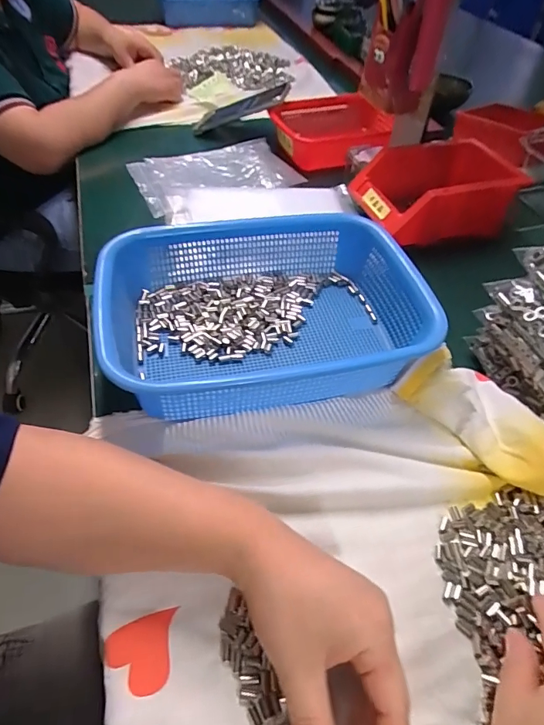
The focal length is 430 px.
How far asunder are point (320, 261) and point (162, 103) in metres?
0.535

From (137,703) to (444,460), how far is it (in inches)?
10.74

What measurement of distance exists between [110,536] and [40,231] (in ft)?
2.489

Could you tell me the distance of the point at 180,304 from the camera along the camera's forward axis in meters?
0.442

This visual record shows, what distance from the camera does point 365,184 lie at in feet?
1.872

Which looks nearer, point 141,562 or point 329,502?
point 141,562

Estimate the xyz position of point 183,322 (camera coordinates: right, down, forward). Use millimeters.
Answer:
(-89, -40, 431)

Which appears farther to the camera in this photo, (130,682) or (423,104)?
(423,104)

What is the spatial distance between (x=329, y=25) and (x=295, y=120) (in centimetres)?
59.2

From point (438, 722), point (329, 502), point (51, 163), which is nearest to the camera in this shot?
point (438, 722)

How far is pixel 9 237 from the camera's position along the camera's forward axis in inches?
33.51

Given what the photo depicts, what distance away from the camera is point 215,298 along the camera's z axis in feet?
1.479

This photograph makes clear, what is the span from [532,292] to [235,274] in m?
0.285

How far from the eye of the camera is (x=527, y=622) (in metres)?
0.279

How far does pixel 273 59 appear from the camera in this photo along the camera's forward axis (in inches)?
37.79

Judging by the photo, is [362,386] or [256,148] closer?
[362,386]

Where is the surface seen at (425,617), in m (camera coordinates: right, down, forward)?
(0.104, 0.172, 0.291)

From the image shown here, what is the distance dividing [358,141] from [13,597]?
28.72 inches

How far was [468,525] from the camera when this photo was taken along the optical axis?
329mm

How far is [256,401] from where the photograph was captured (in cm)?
35.7

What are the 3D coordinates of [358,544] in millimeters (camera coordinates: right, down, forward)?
(64, 134, 317)

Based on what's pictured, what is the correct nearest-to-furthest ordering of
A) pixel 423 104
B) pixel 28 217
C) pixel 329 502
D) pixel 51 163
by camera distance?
pixel 329 502
pixel 423 104
pixel 51 163
pixel 28 217

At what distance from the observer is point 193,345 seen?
414mm
